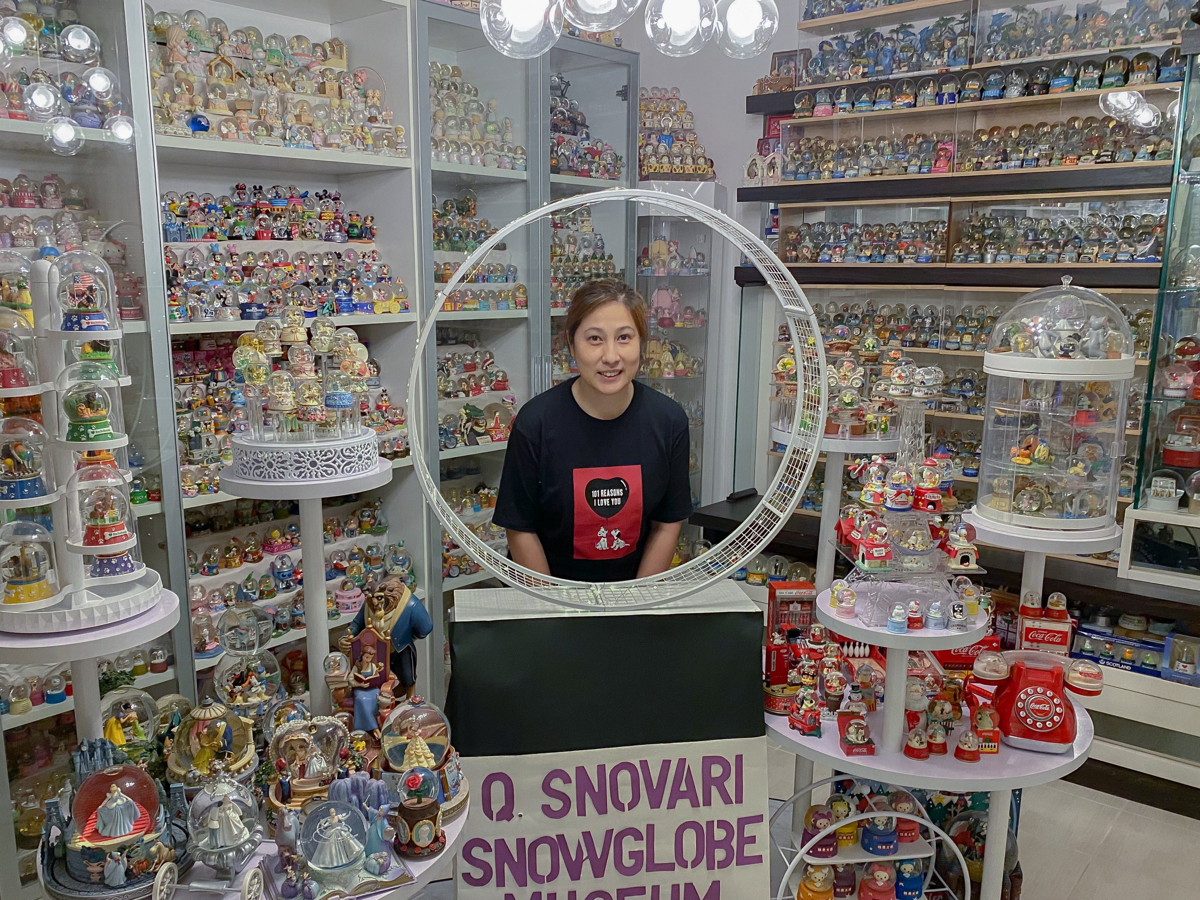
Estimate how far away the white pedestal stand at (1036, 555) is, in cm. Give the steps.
Endpoints: (962, 519), (1121, 534)
Physical size ≈ 34.6 cm
Size in pixels = √((1121 - 962)² + (534 - 519)²) = 160 px
Focal length ≈ 910 px
Depth = focal length · physical size / size in pixels = 910 · 34.6 / 160 = 196.8 cm
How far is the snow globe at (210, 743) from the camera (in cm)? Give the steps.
Endpoints: (166, 760), (255, 760)
Physical size ≈ 14.4 cm
Size in pixels = 255 - 166 = 89 px
Depth = focal length · physical size / size in pixels = 910 · 14.4 / 89 = 147.2 cm
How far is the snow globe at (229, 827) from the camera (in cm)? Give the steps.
Endpoints: (220, 762), (220, 879)
Physical size ≈ 17.2 cm
Size in pixels = 879 - 762 = 117 px
Depth = focal length · physical size / size in pixels = 910 · 17.2 / 117 = 133.8 cm
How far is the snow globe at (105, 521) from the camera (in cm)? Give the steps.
Endpoints: (89, 465), (109, 576)
Physical size ≈ 18.9 cm
Size in pixels = √((109 - 89)² + (576 - 465)²) = 113 px
Depth = focal length · physical size / size in pixels = 910 · 18.9 / 113 = 152.2 cm
